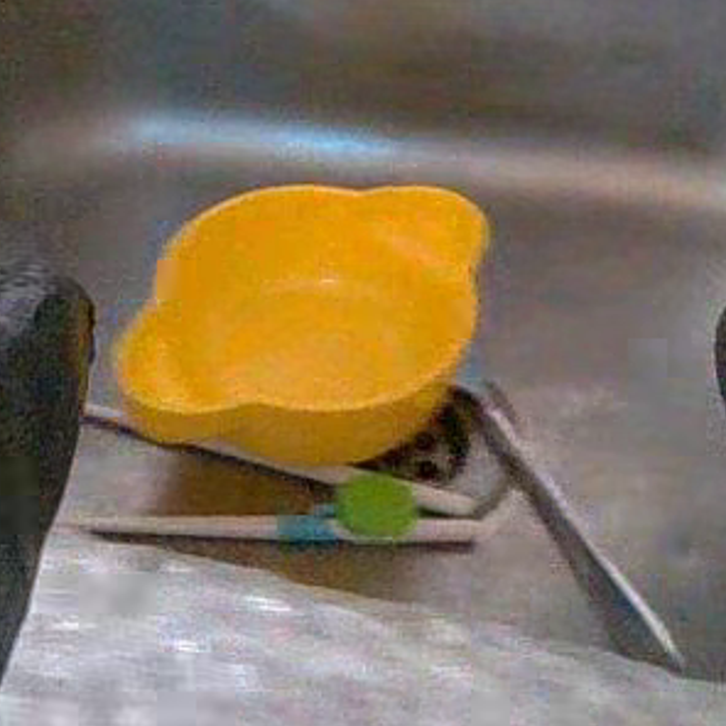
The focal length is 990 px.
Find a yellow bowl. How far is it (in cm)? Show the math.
Position in the image: (302, 315)
Opposite edges: (150, 297), (468, 341)
Apparent size = sqrt((468 - 150)^2 + (341 - 297)^2) = 321 px
Physical size ≈ 10.4 cm
Depth = focal length * physical size / apparent size = 990 * 10.4 / 321 = 32.1 cm
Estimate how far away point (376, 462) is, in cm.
33.7
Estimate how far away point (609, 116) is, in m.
0.419
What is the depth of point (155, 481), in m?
0.332
